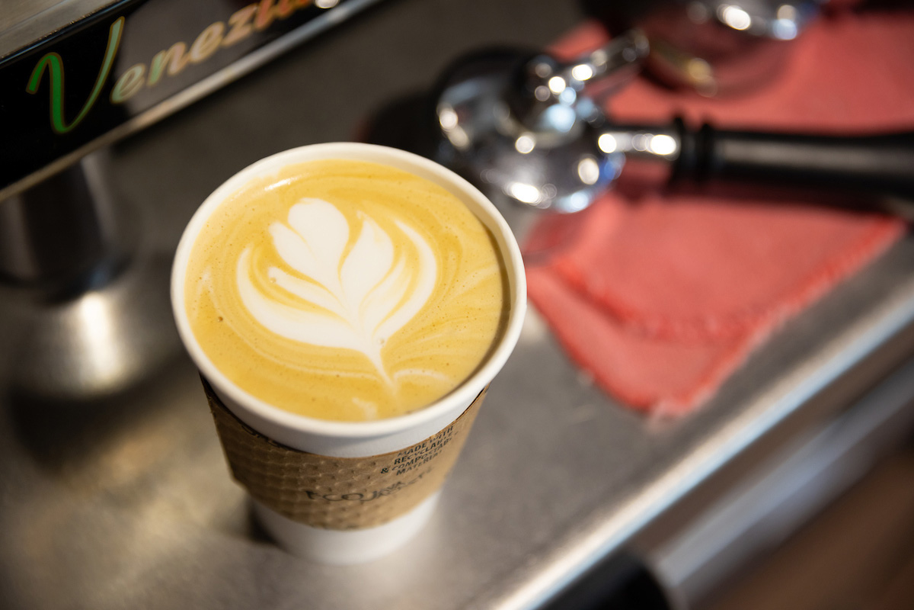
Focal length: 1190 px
### What's the overall length of the paper coffee cup @ (347, 457)? Measure in centimeters. Return JSON.
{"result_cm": 11.4}

### What gripper opening do I need for the white paper cup @ (353, 431)? Measure in centimeters. Return JSON.
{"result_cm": 8.3}

### I'd like to know the width of the cup rim @ (374, 425). Measure in centimeters. Return JSON.
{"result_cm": 9.4}

### Is the breadth of the paper coffee cup @ (347, 457) smaller than 10 centimeters? Return JSON.
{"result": true}

